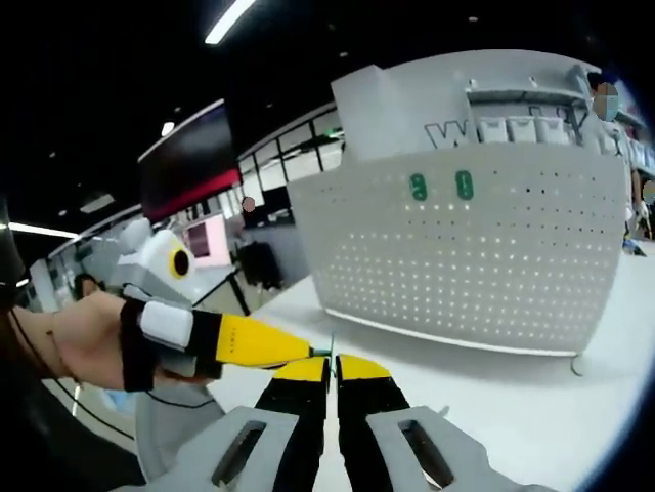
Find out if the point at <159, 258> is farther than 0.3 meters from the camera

No

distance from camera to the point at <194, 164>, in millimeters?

The camera is 642 millimeters from the point at <194, 164>.

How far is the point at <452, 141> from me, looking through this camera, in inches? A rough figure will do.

Around 81 inches.

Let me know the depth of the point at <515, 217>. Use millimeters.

The point at <515, 217> sits about 230 millimeters away.

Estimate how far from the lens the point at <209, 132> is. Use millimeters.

I'd say 598 millimeters.

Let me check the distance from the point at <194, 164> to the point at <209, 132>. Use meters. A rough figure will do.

Estimated: 0.13 meters.

